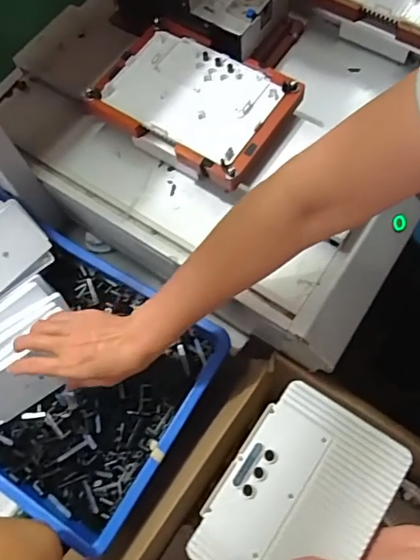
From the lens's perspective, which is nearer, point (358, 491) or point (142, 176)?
point (358, 491)

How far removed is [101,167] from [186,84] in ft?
0.497

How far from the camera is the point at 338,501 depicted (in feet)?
1.459

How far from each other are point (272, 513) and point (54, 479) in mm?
277

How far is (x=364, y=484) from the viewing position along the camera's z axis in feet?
1.456

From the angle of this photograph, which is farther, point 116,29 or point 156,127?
point 116,29

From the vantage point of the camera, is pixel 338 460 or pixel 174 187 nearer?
pixel 338 460

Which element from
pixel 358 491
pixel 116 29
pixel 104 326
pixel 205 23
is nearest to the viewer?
pixel 358 491

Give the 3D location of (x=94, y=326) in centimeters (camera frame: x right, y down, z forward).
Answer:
(-12.4, 5.0, 53.1)

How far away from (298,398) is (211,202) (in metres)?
0.257

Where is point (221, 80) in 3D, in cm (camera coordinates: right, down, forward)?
(1.4, -24.3, 58.7)

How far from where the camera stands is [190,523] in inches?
30.40

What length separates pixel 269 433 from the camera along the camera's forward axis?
474 millimetres

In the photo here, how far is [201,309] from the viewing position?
0.471 metres

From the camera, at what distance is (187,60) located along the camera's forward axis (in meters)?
0.599

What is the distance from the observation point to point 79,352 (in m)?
0.526

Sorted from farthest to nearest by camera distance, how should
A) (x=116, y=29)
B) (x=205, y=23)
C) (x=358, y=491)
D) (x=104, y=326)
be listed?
(x=116, y=29), (x=205, y=23), (x=104, y=326), (x=358, y=491)

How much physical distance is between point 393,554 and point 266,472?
4.82 inches

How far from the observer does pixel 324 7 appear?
0.634 m

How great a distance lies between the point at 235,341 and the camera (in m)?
0.686

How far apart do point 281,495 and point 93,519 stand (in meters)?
0.241

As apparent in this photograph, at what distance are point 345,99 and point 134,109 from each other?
0.899 feet

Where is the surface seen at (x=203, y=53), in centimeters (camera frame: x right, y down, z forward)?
(-0.8, -28.0, 59.6)
